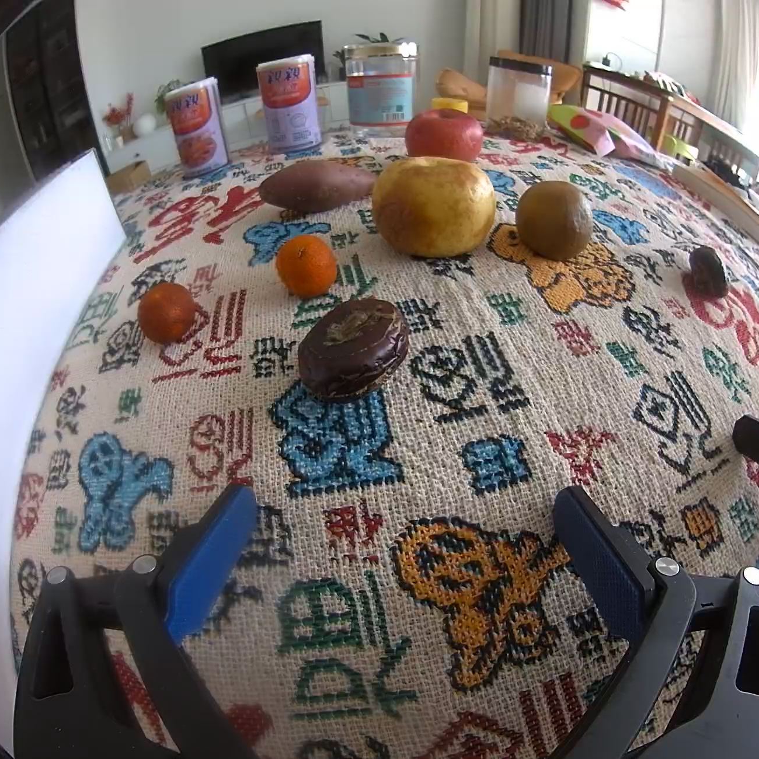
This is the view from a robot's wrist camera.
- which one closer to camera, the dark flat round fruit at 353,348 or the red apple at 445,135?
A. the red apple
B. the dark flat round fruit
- B. the dark flat round fruit
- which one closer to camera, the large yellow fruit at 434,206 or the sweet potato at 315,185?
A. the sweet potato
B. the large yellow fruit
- B. the large yellow fruit
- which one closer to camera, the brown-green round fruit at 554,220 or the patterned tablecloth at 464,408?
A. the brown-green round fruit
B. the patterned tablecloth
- B. the patterned tablecloth
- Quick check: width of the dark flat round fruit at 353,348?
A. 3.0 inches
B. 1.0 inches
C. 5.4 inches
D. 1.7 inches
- D. 1.7 inches
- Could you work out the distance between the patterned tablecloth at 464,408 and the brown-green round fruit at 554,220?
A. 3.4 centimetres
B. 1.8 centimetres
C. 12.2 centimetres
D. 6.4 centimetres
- C. 12.2 centimetres
